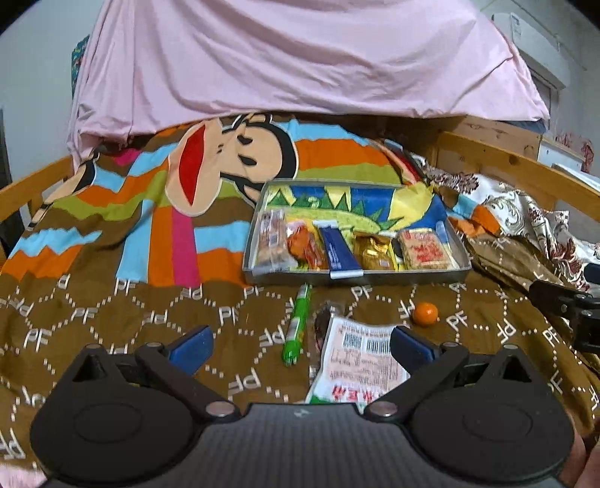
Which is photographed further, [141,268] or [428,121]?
[428,121]

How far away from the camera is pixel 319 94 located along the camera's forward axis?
656 millimetres

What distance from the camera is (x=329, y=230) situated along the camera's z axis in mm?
470

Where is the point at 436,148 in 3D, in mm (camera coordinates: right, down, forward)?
(434, -366, 776)

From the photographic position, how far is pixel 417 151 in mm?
855

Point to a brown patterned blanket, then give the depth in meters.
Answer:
(112, 319), 0.267 meters

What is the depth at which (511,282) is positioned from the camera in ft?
1.120

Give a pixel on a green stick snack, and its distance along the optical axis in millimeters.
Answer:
(297, 324), 313 millimeters

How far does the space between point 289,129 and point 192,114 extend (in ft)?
0.938

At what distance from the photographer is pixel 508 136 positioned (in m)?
0.512

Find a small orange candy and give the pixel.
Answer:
[425,313]

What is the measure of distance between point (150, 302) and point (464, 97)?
90.7 centimetres

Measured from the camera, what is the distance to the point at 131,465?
0.034 meters

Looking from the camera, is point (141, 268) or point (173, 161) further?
point (173, 161)

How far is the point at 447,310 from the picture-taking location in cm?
33.6

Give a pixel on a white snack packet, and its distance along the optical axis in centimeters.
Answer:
(359, 360), 27.6 centimeters

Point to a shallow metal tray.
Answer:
(259, 225)

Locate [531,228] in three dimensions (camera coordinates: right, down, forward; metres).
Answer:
(0.449, -0.064, 0.407)

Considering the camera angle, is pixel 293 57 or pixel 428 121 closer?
pixel 293 57

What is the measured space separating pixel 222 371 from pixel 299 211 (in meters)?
0.360

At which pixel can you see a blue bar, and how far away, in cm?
(339, 249), 42.0 cm

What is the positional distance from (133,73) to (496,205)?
1.066m

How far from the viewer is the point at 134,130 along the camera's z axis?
2.132 feet
